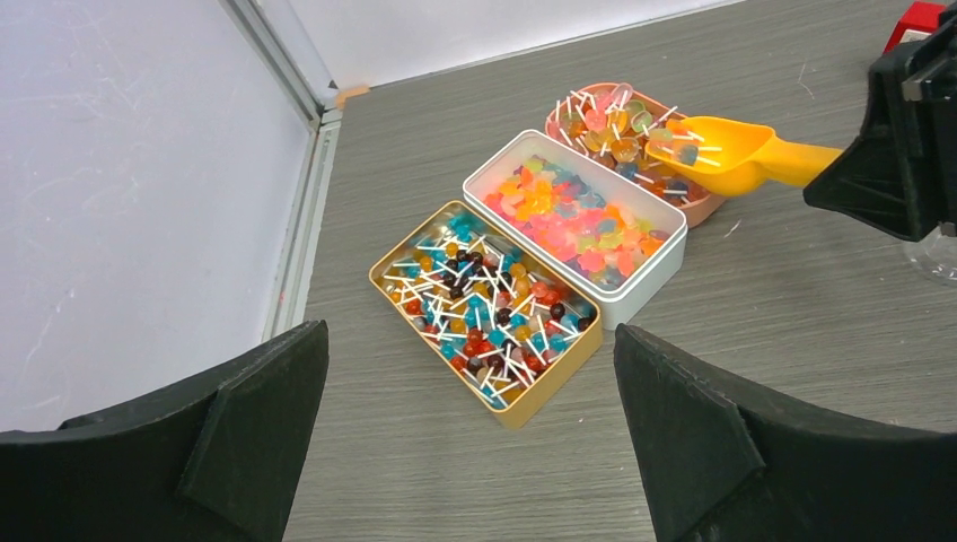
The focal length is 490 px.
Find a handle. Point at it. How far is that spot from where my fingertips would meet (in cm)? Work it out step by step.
Where the fingertips would meet: pixel (470, 332), depth ≈ 14.9 cm
Handle: pixel (792, 163), depth ≈ 32.8 cm
Ahead = object depth − fingertip depth = 32.8 − 14.9 = 17.9 cm
Right of the fingertips ≈ 21.6 cm
Down from the fingertips ≈ -9.3 cm
Straight-line distance = √(ahead² + right² + down²) = √(17.9² + 21.6² + (-9.3)²) = 29.6 cm
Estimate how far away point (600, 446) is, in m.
0.370
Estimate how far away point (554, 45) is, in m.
0.637
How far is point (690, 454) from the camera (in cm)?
9.7
